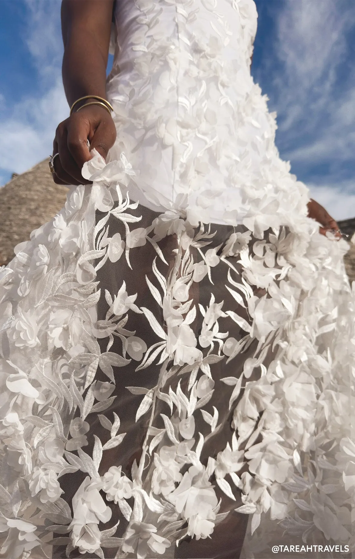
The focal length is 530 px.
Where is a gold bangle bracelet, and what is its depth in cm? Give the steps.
Position in the image: (91, 97)
Opposite edges: (73, 101), (109, 103)
Size in pixels = sqrt((109 - 73)**2 + (103 - 101)**2) = 36 px
Real size ~ 5.9 cm
Depth = focal length * real size / size in pixels = 530 * 5.9 / 36 = 86.9 cm
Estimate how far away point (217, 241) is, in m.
0.856
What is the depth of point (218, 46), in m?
0.937
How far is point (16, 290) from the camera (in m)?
0.822
